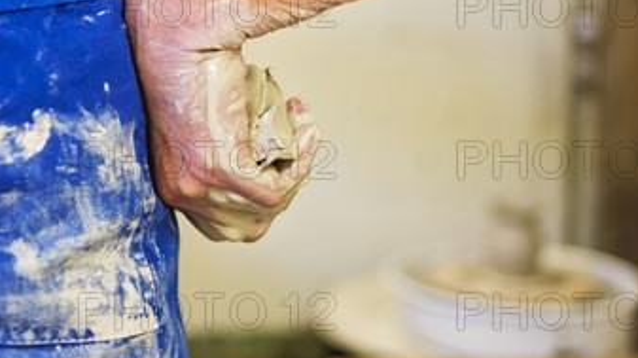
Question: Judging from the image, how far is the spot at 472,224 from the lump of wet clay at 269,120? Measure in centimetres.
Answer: ~176 centimetres

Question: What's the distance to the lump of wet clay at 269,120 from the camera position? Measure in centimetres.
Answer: ~120 centimetres

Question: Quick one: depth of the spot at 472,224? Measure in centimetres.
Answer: ~292 centimetres

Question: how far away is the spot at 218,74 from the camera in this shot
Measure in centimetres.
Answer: ~119 centimetres

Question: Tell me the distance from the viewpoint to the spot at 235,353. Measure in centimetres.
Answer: ~286 centimetres

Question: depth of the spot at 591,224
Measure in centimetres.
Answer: ~291 centimetres

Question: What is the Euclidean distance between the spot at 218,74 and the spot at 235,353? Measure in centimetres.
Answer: ~172 centimetres

